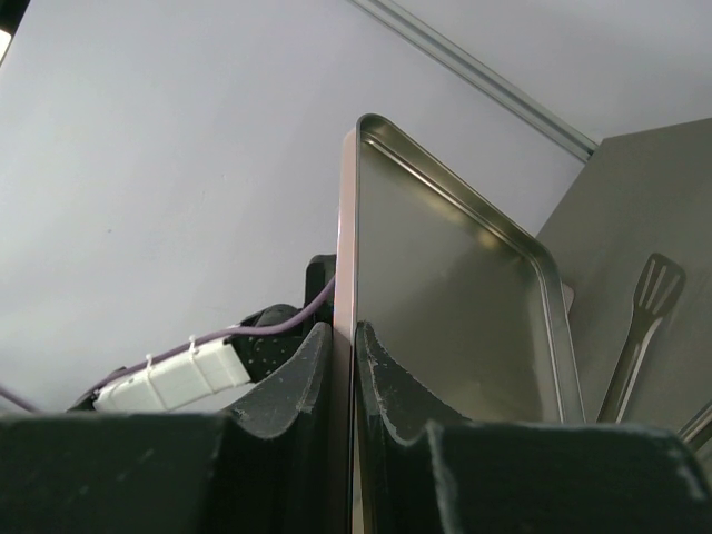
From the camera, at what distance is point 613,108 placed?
0.612 meters

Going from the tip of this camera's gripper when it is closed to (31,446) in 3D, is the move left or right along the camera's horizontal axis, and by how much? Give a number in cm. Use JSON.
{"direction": "left", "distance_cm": 2.0}

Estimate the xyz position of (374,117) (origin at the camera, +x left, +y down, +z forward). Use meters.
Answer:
(-0.008, -0.066, 0.189)

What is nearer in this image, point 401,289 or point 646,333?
point 401,289

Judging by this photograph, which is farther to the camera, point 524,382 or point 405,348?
point 524,382

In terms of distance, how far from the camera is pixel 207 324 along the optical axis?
82.2 centimetres

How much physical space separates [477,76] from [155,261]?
660 mm

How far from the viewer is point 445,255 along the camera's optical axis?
0.688 feet

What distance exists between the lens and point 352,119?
759 mm

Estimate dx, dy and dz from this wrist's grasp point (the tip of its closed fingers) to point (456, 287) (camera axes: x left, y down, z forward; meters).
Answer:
(-0.051, -0.012, 0.058)

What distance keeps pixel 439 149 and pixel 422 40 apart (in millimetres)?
181

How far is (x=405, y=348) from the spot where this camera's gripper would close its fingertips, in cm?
3.0

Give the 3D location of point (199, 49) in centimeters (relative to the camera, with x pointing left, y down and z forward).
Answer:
(26.4, -37.4, 73.1)

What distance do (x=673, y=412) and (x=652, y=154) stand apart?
1.210ft

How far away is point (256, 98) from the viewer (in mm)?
749

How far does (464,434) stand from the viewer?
0.033 meters

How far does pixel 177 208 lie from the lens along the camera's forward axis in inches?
30.80

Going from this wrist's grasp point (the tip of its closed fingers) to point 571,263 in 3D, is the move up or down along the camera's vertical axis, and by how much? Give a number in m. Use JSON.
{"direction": "up", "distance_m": 0.030}

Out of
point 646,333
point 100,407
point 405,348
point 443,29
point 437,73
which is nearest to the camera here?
point 405,348

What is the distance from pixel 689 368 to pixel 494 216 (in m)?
0.242

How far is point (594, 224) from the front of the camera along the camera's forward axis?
591 mm

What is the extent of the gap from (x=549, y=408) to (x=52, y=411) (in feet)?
3.138

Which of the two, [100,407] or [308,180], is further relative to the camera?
[308,180]

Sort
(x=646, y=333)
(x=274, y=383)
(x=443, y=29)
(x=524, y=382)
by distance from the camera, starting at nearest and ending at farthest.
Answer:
(x=274, y=383)
(x=524, y=382)
(x=646, y=333)
(x=443, y=29)

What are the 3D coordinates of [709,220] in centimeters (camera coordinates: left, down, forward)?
(-34.0, -4.8, 41.4)

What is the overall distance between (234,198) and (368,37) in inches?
14.25

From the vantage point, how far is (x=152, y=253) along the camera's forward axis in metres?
0.796
